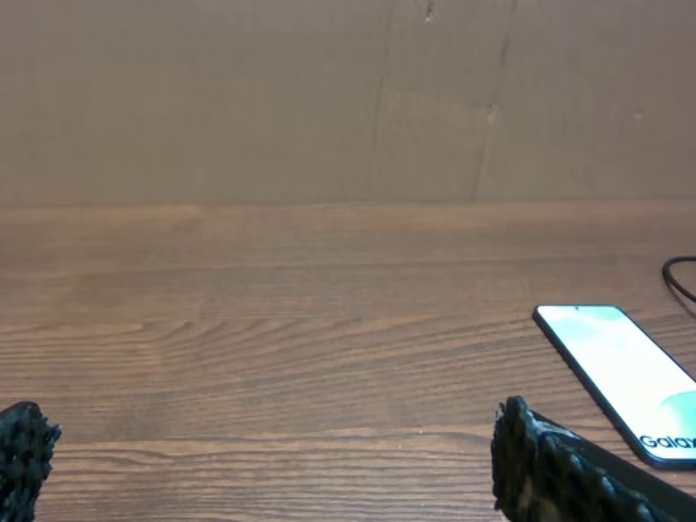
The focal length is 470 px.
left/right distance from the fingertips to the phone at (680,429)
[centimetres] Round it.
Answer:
Right: 26 cm
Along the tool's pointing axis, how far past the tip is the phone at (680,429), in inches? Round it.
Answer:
6 in
